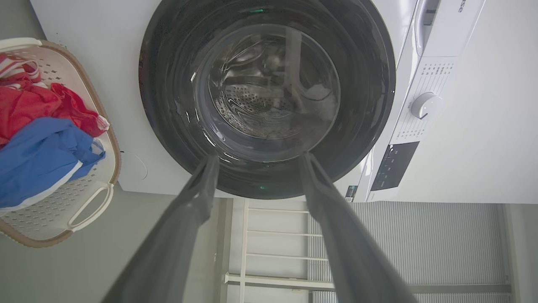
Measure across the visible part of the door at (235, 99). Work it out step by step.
True size ~ 49.6 cm
Opposite edges: (141, 99), (392, 99)
Apparent size = 392 - 141 = 251 px
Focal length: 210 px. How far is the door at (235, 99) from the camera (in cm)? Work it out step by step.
Distance from the camera = focal length * true size / apparent size = 210 * 49.6 / 251 = 41.5 cm
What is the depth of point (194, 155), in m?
0.488
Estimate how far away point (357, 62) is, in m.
0.366
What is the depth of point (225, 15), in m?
0.347
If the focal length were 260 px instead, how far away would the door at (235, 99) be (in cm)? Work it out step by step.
Distance from the camera = focal length * true size / apparent size = 260 * 49.6 / 251 = 51.4 cm
